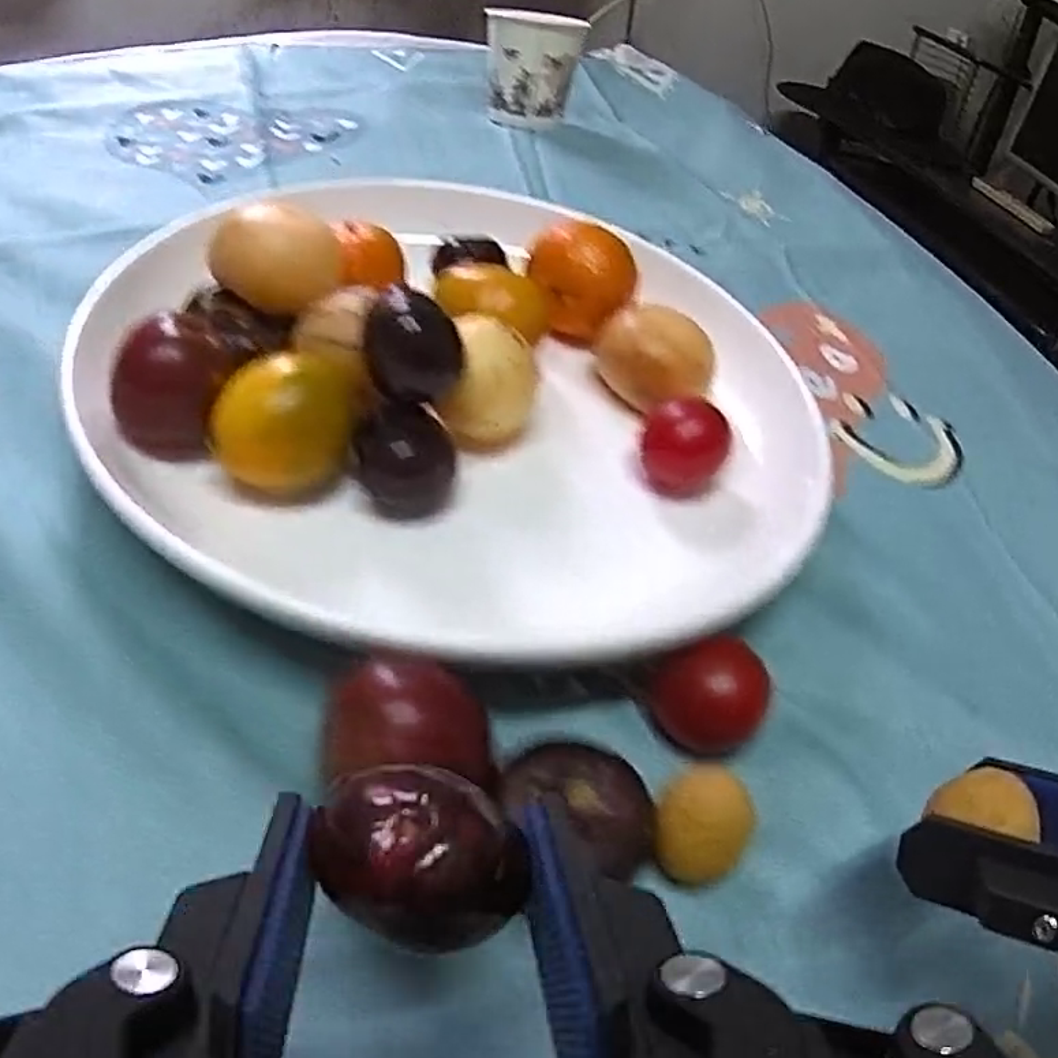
> I'd like to know the width of the dark plum at pixel (411, 847).
A. 0.030 meters
B. 0.059 meters
A.
> Which is the more distant of the dark plum at pixel (411, 847) and the white oval plate?
A. the white oval plate
B. the dark plum
A.
> Say which is nearer to the lens: the yellow-green fruit at pixel (706, 817) or the paper cup.
A. the paper cup
B. the yellow-green fruit
B.
